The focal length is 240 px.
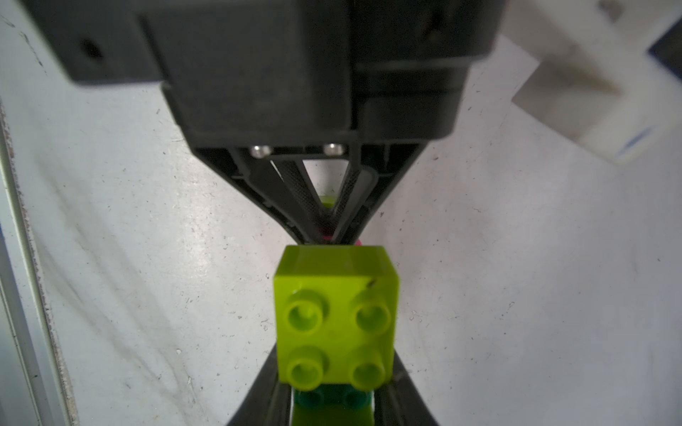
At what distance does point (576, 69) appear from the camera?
0.210 ft

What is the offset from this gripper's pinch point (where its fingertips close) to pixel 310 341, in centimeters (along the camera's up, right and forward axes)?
(1.8, -0.7, -3.1)

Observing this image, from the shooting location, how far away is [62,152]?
0.441ft

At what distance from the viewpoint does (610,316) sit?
215mm

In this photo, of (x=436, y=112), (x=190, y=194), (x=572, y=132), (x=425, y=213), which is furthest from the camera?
(x=425, y=213)

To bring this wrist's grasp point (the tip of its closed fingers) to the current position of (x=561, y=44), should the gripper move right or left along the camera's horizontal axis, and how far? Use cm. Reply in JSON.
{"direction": "right", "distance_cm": 5.7}

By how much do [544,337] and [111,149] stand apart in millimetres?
352

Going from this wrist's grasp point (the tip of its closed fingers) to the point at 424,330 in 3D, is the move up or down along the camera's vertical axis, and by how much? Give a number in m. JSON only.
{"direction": "down", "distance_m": 0.039}

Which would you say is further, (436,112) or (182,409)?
(182,409)

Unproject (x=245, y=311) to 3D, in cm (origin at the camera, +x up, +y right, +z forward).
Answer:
(-6.6, -6.3, 17.0)

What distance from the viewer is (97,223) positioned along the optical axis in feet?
0.477

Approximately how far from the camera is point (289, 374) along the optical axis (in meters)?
0.064

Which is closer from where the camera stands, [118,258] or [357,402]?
[357,402]

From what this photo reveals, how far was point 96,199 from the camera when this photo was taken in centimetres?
14.2

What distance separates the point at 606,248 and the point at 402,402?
246 millimetres

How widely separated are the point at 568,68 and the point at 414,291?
150 mm

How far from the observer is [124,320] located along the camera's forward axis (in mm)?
162

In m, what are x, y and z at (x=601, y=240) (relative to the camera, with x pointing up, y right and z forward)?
(-0.022, 0.218, 0.194)

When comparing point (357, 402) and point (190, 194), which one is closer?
point (357, 402)

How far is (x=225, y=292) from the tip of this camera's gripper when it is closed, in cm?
10.3

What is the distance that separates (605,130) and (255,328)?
198mm

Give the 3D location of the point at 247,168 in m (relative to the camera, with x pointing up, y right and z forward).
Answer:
(0.012, -0.026, 0.071)

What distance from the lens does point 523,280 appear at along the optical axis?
0.194m

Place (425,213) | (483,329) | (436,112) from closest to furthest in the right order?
(436,112)
(425,213)
(483,329)

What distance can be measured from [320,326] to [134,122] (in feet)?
0.497

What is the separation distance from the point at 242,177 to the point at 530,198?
20.2cm

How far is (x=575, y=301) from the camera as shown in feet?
0.676
